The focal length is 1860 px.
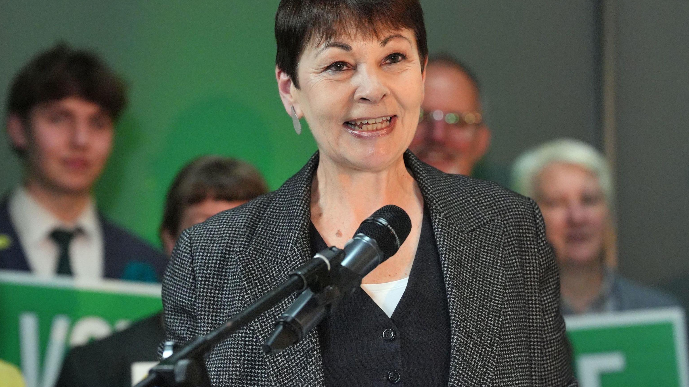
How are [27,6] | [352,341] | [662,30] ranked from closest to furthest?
[352,341]
[27,6]
[662,30]

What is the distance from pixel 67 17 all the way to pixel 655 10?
3.10 m

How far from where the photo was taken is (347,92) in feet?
11.7

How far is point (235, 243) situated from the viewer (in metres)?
3.74

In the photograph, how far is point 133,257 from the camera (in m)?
8.01

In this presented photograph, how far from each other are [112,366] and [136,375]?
735mm

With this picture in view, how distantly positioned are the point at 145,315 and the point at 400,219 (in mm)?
4798

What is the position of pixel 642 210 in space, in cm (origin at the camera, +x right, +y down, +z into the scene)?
(152, 9, 949)

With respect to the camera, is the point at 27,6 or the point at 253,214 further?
the point at 27,6

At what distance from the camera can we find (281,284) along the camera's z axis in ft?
8.98

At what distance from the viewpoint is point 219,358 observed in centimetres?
358

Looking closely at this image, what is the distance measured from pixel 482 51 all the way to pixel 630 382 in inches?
75.6

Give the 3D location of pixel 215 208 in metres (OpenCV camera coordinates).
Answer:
(-0.47, 0.05, 6.75)

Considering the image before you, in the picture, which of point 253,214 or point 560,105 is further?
point 560,105

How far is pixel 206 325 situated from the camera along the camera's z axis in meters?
3.58

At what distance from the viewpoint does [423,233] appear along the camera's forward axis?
12.4 feet

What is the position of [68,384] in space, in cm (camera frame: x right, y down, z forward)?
(-101, 70, 678)

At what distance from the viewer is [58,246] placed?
783 centimetres

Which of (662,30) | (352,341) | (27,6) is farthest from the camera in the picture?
(662,30)

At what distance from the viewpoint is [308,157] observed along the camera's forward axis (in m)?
7.90

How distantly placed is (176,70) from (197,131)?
0.96ft

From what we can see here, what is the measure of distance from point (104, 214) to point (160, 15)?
2.98 feet

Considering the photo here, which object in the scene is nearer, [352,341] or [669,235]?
[352,341]
